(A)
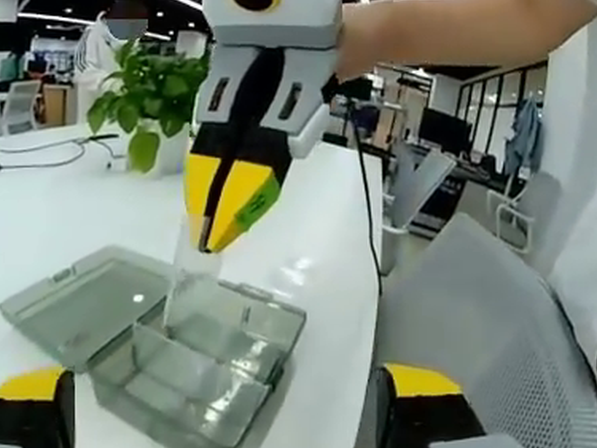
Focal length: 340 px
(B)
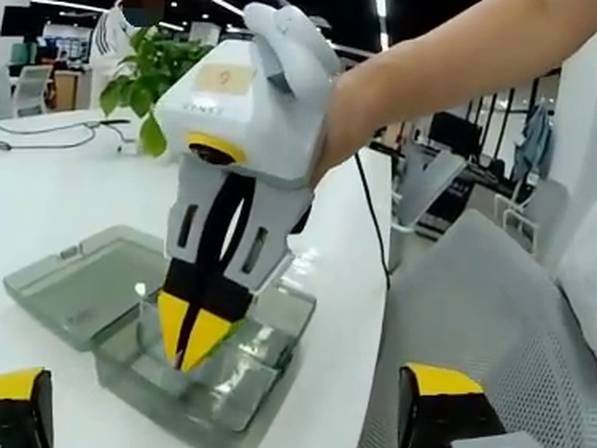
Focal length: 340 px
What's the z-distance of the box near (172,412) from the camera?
Roughly 160 mm from the viewpoint.

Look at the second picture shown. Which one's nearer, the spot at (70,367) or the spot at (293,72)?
It looks like the spot at (293,72) is nearer.

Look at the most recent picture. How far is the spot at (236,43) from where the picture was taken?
Roughly 130 mm.

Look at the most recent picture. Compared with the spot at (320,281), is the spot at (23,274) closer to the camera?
Yes.

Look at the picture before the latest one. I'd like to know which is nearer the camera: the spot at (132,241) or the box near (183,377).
The box near (183,377) is in front.

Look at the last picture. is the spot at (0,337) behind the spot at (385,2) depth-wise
No.

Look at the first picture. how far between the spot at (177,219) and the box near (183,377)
Roughly 327 mm in a straight line.

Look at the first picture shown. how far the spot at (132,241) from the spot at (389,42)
It comes to 389 mm.

